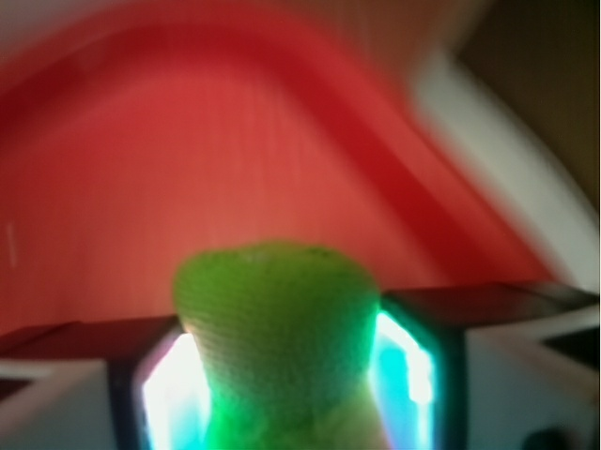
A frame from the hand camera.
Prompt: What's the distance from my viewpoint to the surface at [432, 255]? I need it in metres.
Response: 0.081 m

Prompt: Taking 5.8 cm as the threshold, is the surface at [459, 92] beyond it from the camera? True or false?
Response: true

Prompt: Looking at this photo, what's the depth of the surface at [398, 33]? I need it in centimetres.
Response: 9.8 cm

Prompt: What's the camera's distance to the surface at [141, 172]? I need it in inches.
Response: 3.3 in

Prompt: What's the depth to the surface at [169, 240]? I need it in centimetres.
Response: 8.0 cm

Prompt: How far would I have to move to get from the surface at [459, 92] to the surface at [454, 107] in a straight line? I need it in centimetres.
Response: 0.6 cm

